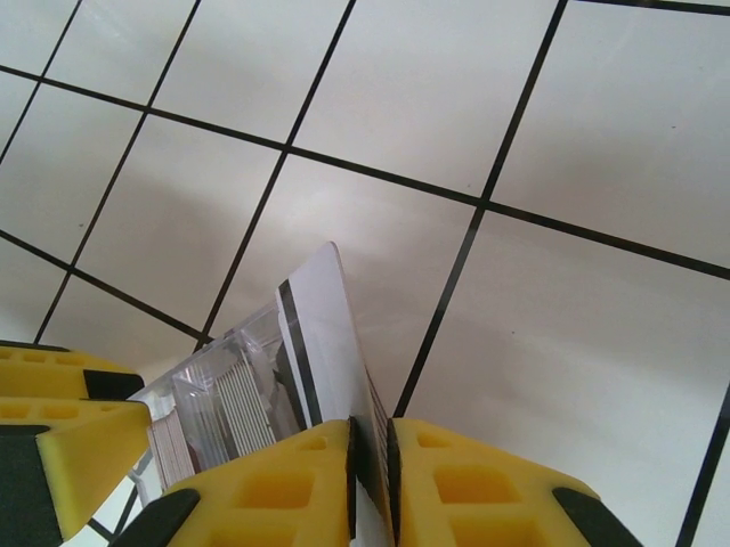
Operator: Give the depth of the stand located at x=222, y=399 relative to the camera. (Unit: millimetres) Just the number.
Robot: 146
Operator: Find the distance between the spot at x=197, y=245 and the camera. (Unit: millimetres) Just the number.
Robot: 225
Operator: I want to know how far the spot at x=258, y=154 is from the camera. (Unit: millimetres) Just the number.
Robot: 226
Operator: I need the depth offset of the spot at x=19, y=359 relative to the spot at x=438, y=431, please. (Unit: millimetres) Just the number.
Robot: 85
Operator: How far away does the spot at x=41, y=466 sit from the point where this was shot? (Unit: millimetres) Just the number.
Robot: 126
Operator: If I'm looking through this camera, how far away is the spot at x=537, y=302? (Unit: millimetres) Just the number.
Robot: 171
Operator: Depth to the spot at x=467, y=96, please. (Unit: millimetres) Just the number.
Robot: 197
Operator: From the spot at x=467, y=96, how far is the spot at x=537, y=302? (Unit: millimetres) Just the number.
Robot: 95
